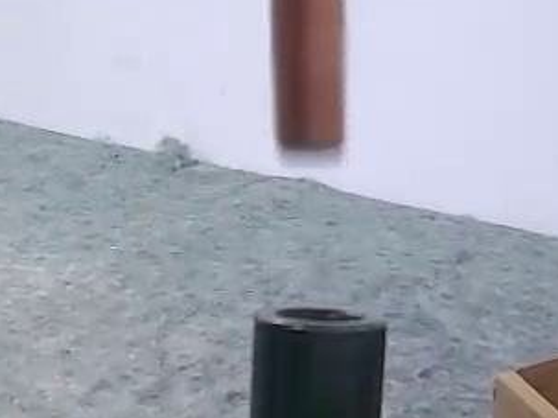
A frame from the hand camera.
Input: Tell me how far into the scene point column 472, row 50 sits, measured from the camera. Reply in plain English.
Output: The camera is 543 mm from point column 472, row 50.
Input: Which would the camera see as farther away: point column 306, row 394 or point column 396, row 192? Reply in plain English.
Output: Point column 396, row 192, by depth.
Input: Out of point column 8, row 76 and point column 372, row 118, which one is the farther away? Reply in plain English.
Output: Point column 8, row 76, I'd say.
